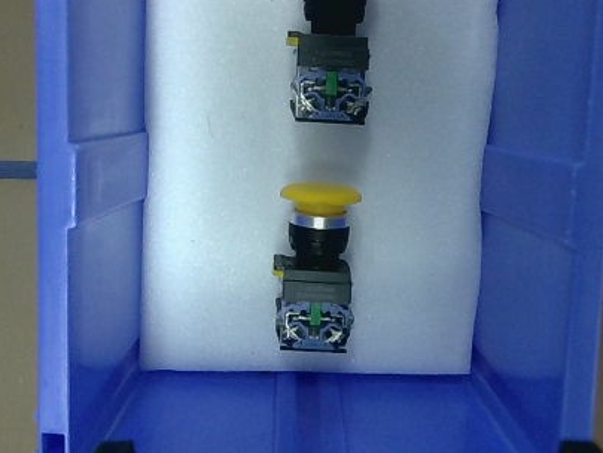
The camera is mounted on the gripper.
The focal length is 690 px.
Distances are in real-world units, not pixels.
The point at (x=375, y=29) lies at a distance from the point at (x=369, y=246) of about 0.108 m.
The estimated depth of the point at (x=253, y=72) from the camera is 0.338 m.
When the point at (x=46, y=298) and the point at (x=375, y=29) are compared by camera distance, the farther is the point at (x=375, y=29).
